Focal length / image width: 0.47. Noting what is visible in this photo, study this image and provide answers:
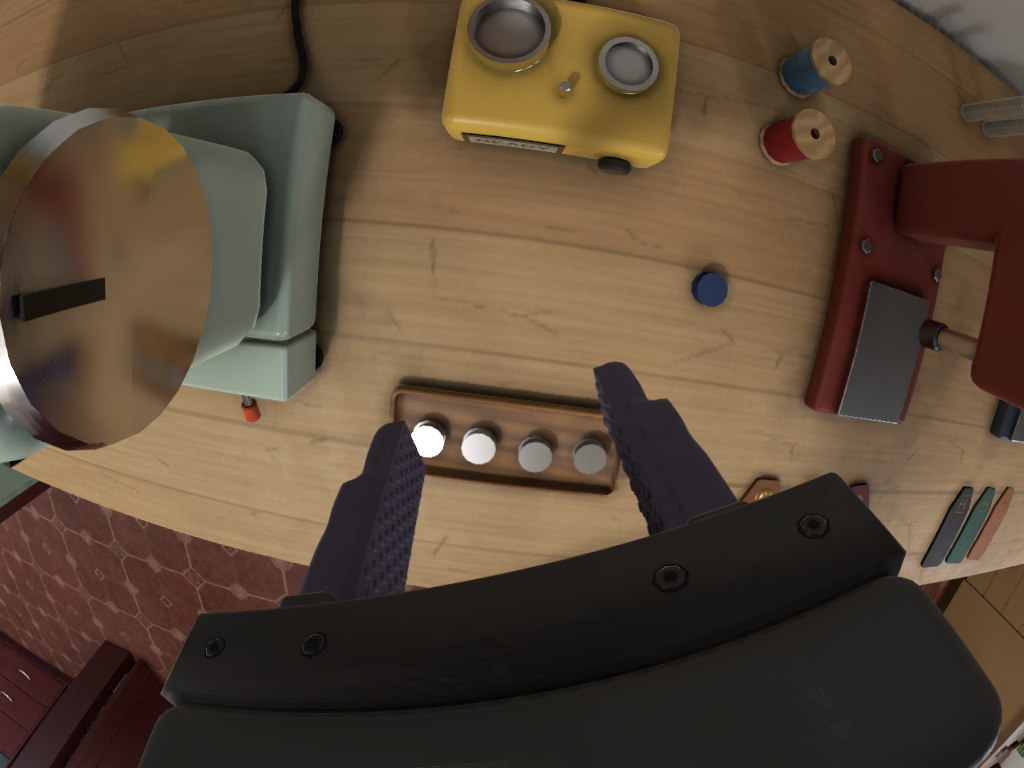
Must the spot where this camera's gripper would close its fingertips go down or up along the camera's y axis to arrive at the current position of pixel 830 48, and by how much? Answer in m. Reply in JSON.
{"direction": "up", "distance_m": 0.244}

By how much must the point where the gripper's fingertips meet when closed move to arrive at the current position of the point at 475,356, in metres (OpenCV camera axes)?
(-0.024, -0.031, 0.194)

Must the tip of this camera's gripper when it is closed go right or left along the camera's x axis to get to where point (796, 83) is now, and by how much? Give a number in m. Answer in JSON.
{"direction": "right", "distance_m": 0.212}

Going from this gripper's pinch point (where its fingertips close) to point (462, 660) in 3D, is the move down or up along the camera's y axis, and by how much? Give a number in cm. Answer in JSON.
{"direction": "down", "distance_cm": 2.2}

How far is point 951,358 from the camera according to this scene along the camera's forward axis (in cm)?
34.6

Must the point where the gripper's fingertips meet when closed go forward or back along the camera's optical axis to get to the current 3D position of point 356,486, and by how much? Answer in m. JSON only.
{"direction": "back", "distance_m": 0.033}

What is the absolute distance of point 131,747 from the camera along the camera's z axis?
1340 millimetres

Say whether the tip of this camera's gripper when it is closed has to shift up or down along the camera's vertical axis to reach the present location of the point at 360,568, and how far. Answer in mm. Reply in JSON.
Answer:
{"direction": "down", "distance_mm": 27}

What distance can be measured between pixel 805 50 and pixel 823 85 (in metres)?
0.029

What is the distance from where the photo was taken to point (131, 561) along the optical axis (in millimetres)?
1479

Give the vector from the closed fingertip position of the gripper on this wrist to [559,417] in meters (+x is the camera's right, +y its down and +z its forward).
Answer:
(0.037, 0.013, 0.204)

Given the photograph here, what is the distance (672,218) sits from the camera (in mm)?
316

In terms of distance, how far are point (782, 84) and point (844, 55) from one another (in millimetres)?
59

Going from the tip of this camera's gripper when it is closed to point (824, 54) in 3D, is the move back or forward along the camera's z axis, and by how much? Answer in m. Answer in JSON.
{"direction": "forward", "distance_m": 0.076}

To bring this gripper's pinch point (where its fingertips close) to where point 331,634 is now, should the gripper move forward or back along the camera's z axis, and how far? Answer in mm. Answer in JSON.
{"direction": "back", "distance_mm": 92}

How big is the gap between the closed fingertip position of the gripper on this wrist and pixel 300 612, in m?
0.095

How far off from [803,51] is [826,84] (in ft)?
0.097

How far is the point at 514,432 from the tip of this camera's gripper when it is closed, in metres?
0.209

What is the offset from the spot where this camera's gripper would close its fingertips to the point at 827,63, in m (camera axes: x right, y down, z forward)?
(0.218, -0.231, 0.078)

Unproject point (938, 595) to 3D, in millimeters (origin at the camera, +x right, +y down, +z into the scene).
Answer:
(2142, 1062, 1593)
